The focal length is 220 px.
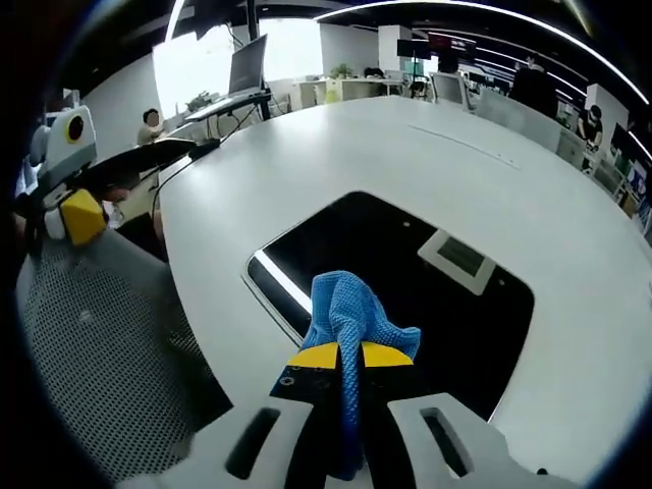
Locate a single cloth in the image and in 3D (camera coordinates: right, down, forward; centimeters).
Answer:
(351, 321), at (0.7, 4.0, 11.2)

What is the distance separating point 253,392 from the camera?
11.0cm

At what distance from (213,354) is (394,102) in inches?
41.83

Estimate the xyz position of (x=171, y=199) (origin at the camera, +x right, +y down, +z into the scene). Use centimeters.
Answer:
(-31.5, -9.1, 30.7)

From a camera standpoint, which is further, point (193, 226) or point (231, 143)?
point (231, 143)

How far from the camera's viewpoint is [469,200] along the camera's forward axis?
23.8 centimetres

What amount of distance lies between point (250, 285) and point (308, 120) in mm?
567

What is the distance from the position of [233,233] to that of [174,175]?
37.6 cm

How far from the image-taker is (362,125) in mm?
477

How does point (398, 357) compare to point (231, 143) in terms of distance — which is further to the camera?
point (231, 143)

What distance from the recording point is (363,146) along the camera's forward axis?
0.368 meters

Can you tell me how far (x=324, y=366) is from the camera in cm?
8.0

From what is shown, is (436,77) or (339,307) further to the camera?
(436,77)

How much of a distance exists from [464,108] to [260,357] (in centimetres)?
214.7

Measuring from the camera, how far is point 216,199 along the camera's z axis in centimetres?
27.7

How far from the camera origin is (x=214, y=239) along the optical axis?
21.5cm

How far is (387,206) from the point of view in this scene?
22.6 centimetres

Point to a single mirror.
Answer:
[408,295]

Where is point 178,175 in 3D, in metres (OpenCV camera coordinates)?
(-0.382, -0.171, 0.387)
